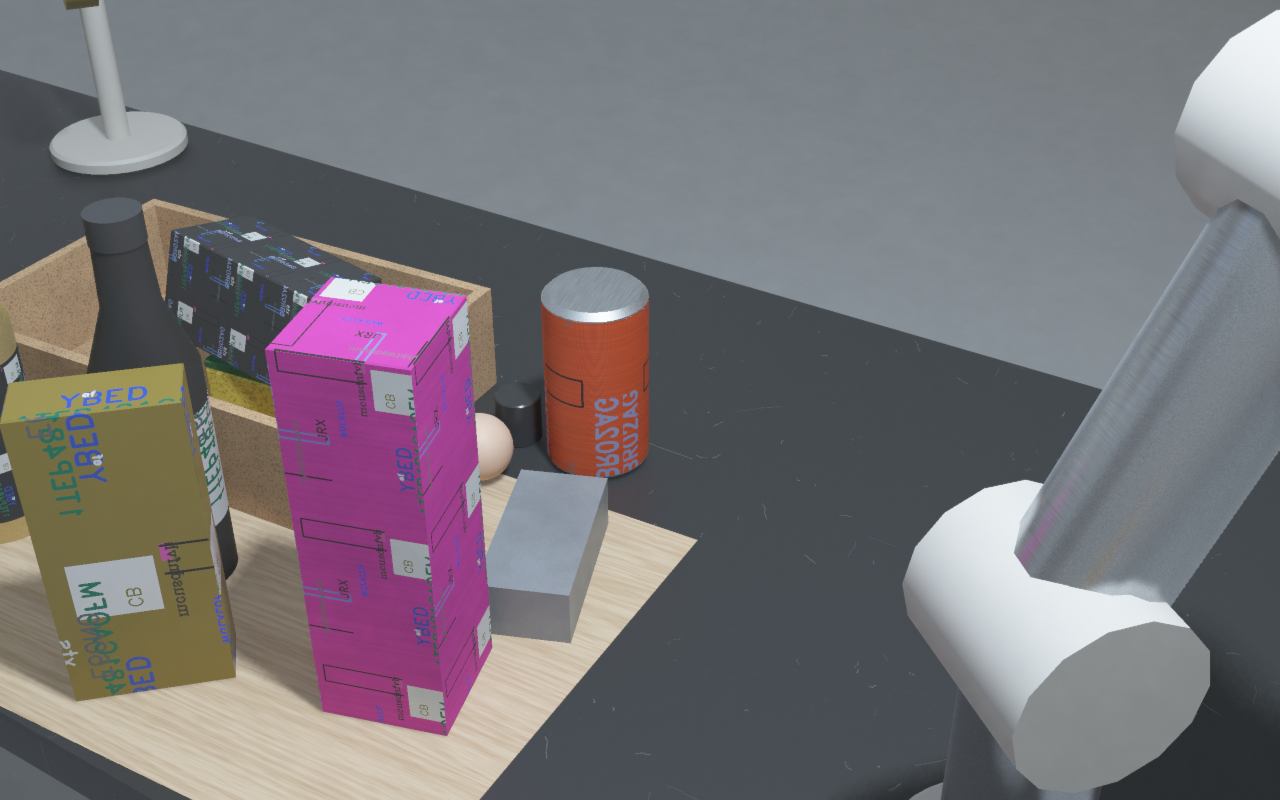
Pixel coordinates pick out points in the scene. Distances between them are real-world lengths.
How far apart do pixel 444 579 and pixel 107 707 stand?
207 millimetres

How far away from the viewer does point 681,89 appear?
3.18m

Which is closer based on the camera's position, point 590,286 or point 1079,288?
point 590,286

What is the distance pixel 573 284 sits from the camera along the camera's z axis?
93.6cm

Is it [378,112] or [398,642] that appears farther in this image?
[378,112]

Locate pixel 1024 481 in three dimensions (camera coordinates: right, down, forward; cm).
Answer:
(15.4, 3.3, 61.3)

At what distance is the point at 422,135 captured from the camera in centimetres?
297.9

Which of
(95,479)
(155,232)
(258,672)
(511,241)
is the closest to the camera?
(95,479)

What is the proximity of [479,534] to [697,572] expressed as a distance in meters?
0.16

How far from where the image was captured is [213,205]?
131.0 cm

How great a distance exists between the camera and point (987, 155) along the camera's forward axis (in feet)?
9.49

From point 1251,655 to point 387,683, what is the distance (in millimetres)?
466

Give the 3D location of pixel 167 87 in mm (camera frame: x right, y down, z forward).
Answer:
(-988, -654, 3194)

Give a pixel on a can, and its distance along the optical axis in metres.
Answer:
(596, 371), 0.924 metres

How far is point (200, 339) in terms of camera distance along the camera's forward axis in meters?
1.02

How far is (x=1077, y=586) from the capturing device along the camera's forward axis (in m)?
0.56

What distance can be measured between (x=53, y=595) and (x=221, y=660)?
0.09m

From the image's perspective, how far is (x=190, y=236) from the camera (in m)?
1.00
